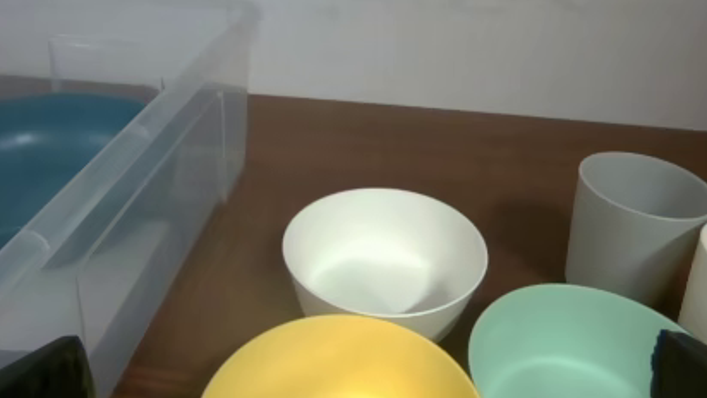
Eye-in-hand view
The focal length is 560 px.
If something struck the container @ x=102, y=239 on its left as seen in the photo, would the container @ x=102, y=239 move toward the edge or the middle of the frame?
the middle
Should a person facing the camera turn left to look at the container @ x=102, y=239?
no
